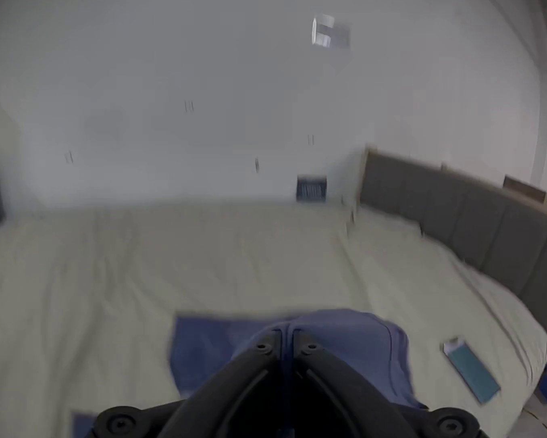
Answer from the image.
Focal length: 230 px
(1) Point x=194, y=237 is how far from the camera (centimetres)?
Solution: 65.5 centimetres.
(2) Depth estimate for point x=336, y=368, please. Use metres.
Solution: Roughly 0.070 metres.
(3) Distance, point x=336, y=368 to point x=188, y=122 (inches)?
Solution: ~42.9 inches
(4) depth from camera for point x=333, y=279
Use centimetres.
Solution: 51.4 centimetres or so.
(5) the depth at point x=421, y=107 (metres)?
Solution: Somewhere near 1.202 metres.
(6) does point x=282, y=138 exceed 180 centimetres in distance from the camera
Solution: no
